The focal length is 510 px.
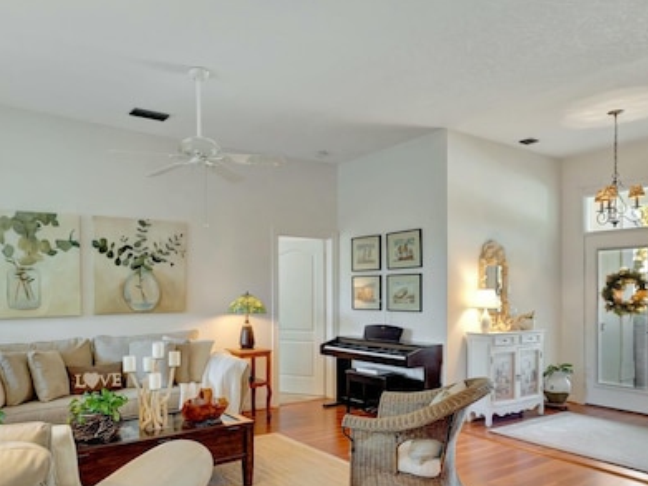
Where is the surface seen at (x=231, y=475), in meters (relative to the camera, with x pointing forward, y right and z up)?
(3.66, -0.70, -1.73)

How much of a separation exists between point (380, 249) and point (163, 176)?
268 cm

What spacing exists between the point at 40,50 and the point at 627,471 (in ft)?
17.4

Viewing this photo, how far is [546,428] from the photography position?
519 centimetres

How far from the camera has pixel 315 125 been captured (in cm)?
534

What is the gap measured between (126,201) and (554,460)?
4.66 meters

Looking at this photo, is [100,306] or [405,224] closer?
[100,306]

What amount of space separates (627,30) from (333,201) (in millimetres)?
3940

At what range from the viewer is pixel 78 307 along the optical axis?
15.9ft

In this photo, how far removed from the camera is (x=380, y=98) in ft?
15.2

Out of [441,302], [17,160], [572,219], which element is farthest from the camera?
[572,219]

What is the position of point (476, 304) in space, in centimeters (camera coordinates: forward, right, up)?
(564, 162, -67)

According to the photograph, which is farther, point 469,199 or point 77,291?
point 469,199

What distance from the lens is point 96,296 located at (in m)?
4.98

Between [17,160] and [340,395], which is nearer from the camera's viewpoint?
[17,160]

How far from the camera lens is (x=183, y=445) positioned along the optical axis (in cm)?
199

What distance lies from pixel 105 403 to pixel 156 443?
0.41 m

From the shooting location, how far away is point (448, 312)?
5431 mm

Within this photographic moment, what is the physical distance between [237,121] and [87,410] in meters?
3.17

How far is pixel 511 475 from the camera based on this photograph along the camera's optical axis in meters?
3.88

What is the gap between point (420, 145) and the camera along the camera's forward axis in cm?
588

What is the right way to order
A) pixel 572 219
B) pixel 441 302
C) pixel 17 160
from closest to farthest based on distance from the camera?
pixel 17 160, pixel 441 302, pixel 572 219

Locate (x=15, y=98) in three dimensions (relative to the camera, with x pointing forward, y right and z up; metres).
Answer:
(4.38, -2.78, 1.30)
